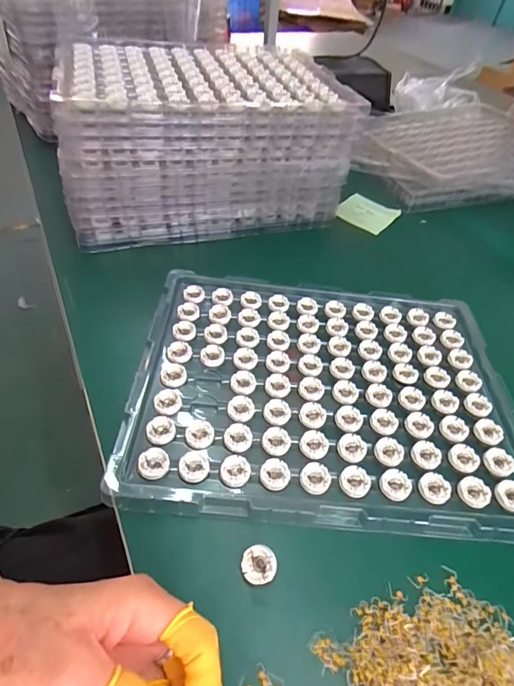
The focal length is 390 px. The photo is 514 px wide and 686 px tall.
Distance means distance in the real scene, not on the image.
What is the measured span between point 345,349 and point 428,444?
11.7 cm

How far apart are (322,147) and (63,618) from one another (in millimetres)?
523

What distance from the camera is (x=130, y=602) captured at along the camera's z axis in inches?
7.96

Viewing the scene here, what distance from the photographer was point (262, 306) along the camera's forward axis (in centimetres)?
43.2

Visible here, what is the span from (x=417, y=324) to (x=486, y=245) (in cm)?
34.1

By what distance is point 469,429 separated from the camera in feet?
1.147

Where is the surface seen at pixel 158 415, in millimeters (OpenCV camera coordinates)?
(-83, 61, 327)

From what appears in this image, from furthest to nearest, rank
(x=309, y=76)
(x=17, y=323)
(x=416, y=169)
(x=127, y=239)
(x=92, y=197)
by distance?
(x=17, y=323)
(x=416, y=169)
(x=309, y=76)
(x=127, y=239)
(x=92, y=197)

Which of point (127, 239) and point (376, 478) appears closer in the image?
point (376, 478)

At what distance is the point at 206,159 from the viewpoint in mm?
460

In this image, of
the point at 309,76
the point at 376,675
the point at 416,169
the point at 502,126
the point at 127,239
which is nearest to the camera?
the point at 376,675

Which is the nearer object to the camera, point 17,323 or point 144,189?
point 144,189

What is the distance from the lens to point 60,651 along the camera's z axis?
18.1 centimetres

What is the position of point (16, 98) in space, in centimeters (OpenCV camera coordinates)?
(-42.0, -42.7, 68.5)

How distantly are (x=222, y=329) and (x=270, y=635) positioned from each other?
255mm

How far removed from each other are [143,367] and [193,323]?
0.072 metres

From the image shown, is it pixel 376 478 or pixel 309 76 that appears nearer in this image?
pixel 376 478

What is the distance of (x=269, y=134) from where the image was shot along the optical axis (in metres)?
0.465

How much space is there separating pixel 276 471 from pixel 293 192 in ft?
1.225

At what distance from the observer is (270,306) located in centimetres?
43.1

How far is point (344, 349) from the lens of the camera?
1.310 ft

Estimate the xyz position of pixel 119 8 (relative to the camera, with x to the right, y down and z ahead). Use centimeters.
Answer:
(-21.8, -53.1, 62.1)

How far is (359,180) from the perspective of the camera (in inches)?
25.92
